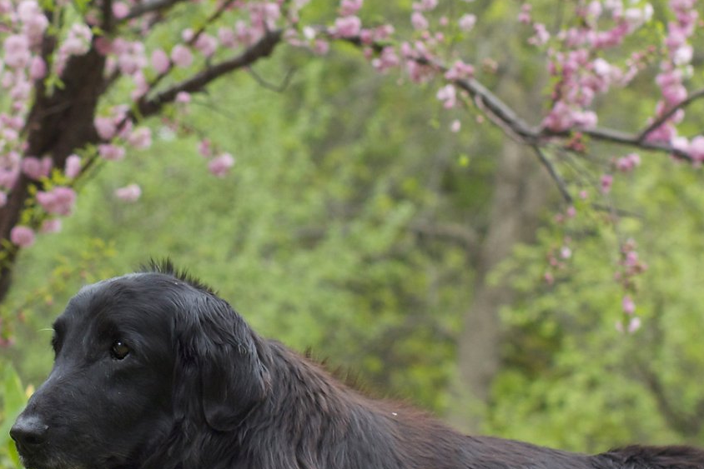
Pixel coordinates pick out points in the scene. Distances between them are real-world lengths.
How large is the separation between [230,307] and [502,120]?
12.1 ft

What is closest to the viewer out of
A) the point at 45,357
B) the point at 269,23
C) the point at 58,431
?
the point at 58,431

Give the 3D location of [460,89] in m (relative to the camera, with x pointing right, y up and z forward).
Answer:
(0.53, 0.71, 7.23)

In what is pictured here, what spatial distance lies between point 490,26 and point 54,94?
11803 millimetres

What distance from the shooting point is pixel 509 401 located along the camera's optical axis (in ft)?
60.0

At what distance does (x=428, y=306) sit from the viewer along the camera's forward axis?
65.0 feet

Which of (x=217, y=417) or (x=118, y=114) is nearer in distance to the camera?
(x=217, y=417)

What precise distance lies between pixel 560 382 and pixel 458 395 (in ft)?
4.34

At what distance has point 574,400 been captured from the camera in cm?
1550

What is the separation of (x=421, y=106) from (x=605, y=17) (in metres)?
9.25

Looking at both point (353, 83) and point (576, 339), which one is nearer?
point (576, 339)

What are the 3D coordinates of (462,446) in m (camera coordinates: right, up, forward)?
(0.32, -0.62, 4.31)

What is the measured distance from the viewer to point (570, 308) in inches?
642

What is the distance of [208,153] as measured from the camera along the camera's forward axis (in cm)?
765

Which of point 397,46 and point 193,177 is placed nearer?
point 397,46

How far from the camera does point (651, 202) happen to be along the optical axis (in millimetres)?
16686

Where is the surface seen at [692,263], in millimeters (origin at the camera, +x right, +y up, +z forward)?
(3435, -291, 15317)

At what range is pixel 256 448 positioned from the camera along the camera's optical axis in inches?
148

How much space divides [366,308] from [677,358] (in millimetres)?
5946

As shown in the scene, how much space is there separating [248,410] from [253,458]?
0.13 metres

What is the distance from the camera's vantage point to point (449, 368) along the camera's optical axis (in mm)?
21002

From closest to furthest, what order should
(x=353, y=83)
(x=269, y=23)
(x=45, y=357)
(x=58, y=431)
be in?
1. (x=58, y=431)
2. (x=269, y=23)
3. (x=45, y=357)
4. (x=353, y=83)

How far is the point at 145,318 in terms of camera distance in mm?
3792
